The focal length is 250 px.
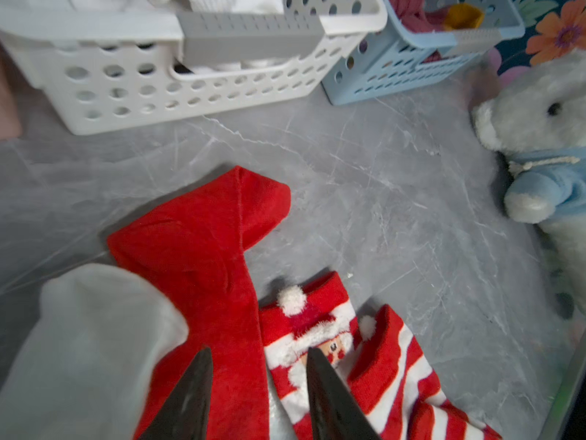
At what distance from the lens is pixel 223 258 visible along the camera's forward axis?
0.15 m

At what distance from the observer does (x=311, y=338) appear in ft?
0.56

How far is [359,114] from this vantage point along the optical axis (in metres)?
0.27

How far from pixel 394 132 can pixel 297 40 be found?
0.19m

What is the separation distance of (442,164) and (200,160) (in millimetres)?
286

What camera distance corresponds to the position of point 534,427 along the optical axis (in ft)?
0.91

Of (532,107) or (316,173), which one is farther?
(532,107)

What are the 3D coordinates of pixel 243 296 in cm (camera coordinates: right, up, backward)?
(-3.2, -4.5, -15.3)

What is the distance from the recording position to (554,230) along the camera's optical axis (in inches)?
14.66

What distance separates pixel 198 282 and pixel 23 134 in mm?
129

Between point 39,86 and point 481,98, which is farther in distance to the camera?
point 481,98

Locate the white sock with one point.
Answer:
(84, 343)

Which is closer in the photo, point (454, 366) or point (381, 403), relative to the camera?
point (381, 403)

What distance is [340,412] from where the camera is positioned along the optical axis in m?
0.07

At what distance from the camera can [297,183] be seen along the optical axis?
209 millimetres

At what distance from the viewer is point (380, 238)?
0.24 metres

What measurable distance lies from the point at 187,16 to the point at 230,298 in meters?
0.14

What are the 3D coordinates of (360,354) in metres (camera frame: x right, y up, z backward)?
(0.049, -0.094, -0.189)
